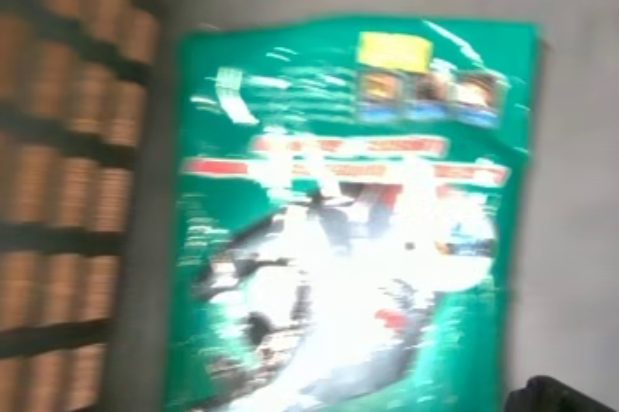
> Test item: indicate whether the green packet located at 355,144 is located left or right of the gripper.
right
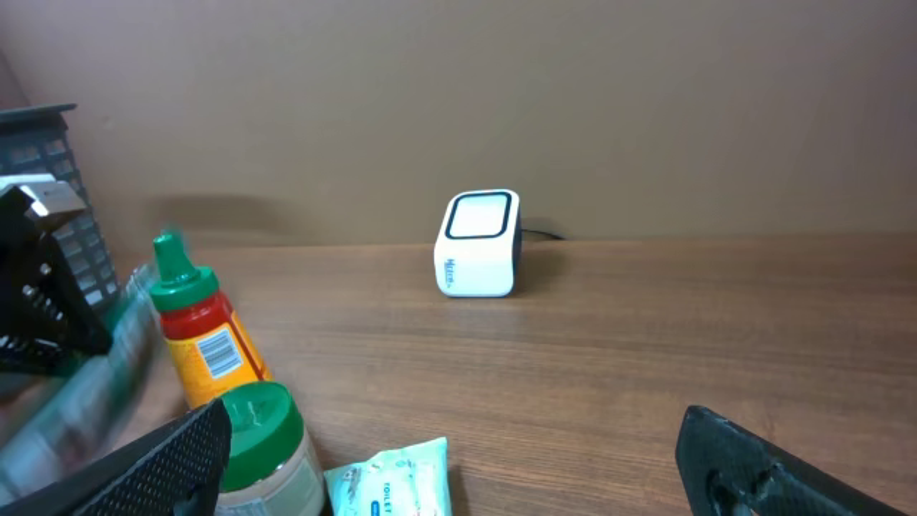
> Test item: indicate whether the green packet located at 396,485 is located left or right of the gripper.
left
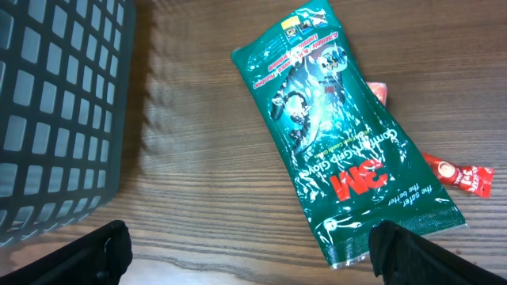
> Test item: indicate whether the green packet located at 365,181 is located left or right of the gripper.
right
